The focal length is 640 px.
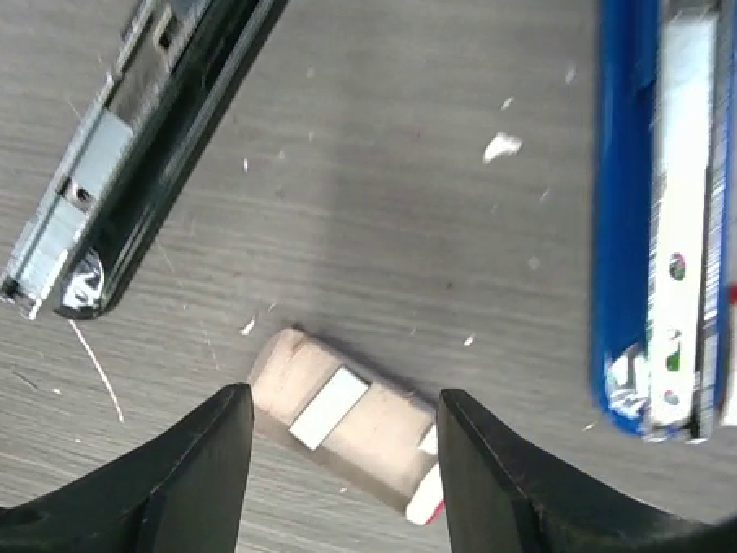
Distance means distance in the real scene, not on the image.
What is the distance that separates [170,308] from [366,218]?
8.3cm

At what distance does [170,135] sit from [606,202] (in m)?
0.137

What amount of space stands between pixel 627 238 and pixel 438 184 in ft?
0.191

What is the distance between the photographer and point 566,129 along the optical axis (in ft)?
0.634

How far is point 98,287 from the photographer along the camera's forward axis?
23.1 centimetres

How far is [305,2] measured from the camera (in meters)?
0.201

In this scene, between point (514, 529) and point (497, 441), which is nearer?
point (514, 529)

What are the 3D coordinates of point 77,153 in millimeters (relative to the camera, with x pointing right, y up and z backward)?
(-90, 38, -197)

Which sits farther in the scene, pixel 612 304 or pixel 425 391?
pixel 425 391

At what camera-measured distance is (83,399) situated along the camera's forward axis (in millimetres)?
255

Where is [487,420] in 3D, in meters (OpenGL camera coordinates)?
(0.022, -0.027, -0.118)

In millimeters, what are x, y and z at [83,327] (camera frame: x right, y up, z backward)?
(-112, -20, -247)

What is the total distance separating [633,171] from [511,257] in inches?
1.74

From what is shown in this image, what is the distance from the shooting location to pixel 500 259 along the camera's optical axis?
0.206 meters

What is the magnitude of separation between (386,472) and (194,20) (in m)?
0.163

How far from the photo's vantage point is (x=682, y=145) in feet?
0.527

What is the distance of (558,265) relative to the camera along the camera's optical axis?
203mm

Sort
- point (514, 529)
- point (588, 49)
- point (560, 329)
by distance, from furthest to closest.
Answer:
1. point (560, 329)
2. point (588, 49)
3. point (514, 529)

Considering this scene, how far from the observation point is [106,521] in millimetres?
70

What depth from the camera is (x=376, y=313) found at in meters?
0.220

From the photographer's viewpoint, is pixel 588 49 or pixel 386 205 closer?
pixel 588 49

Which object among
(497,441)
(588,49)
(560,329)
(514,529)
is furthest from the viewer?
(560,329)

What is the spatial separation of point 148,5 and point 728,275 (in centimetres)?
18.6
